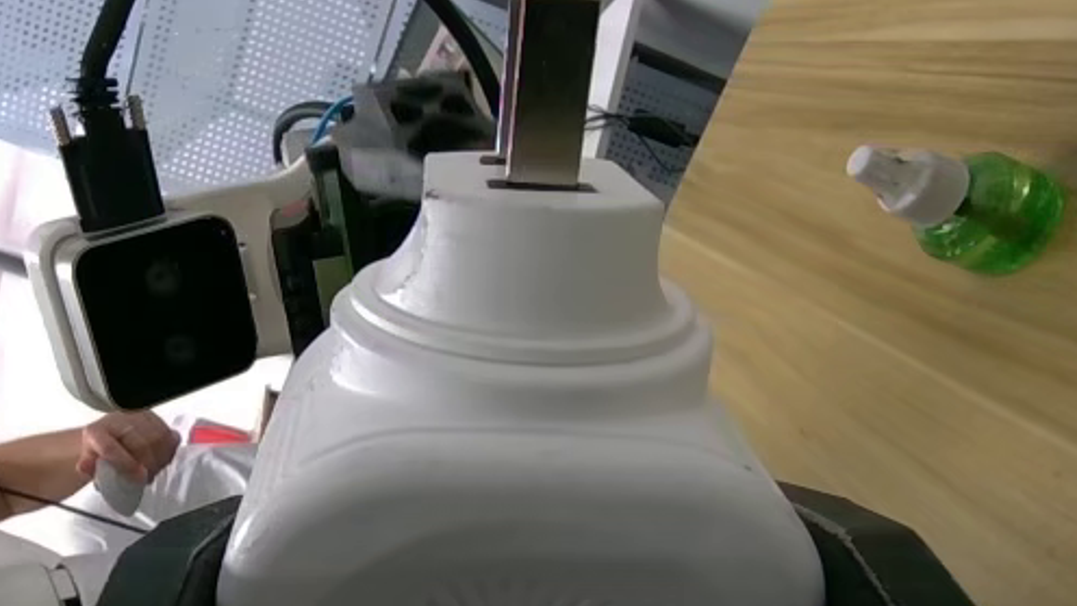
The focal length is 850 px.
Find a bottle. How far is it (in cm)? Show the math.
Pixel: (982, 213)
Endpoints: (848, 166), (1052, 234)
Size in pixels = √((1052 − 848)² + (234 − 166)²) = 215 px
Real size ≈ 8.8 cm
Depth = focal length × real size ÷ size in pixels = 850 × 8.8 ÷ 215 = 34.8 cm
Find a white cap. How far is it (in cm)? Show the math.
Pixel: (921, 187)
Endpoints: (905, 217), (910, 150)
Size in pixels = √((910 − 905)² + (217 − 150)²) = 67 px
Real size ≈ 2.6 cm
Depth = focal length × real size ÷ size in pixels = 850 × 2.6 ÷ 67 = 33.0 cm
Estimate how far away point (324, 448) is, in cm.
7.3
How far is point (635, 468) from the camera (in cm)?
7.1
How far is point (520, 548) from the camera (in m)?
0.071
